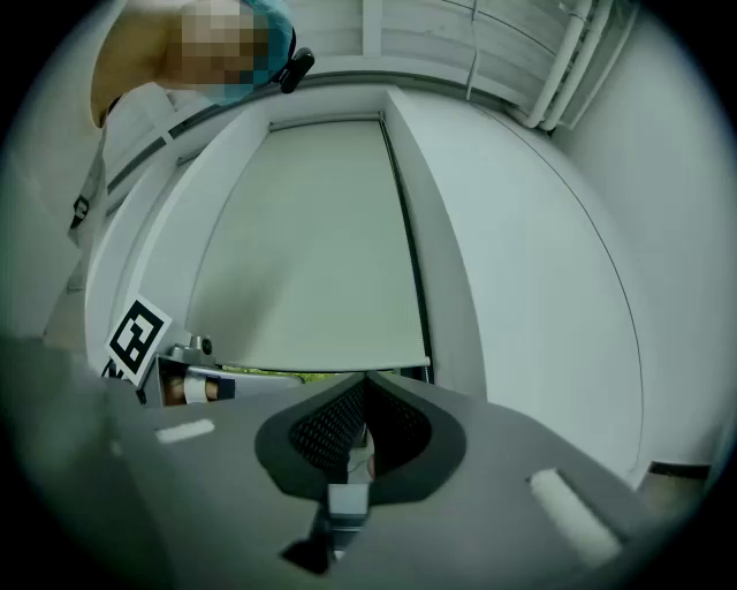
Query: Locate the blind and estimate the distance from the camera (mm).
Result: x=312, y=243, 520 millimeters
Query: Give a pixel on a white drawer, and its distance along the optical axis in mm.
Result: not in view
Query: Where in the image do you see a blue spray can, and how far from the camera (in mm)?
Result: blue spray can not found
